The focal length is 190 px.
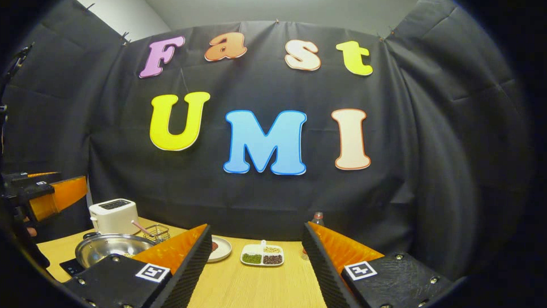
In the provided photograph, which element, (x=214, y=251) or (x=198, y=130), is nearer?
(x=214, y=251)

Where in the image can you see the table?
(254, 306)

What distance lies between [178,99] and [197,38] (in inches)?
18.20

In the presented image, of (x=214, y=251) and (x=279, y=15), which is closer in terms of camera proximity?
(x=214, y=251)

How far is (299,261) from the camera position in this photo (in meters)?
0.56

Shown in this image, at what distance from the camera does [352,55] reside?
0.77 m

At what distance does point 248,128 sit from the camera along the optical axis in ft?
2.48

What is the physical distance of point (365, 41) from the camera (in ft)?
2.55

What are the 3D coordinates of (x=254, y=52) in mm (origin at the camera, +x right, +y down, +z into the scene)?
(-84, -577, 779)

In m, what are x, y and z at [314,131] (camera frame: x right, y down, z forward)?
(0.174, -0.109, 0.753)

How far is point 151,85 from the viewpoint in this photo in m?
0.77

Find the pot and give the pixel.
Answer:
(110, 248)

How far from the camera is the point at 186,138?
29.30 inches

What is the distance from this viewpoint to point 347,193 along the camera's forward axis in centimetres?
72.9

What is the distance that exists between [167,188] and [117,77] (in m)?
0.89

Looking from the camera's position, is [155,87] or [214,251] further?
[155,87]

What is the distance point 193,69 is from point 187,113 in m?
0.28

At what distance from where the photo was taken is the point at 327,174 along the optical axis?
74.2 centimetres

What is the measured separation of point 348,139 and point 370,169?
18.0 cm
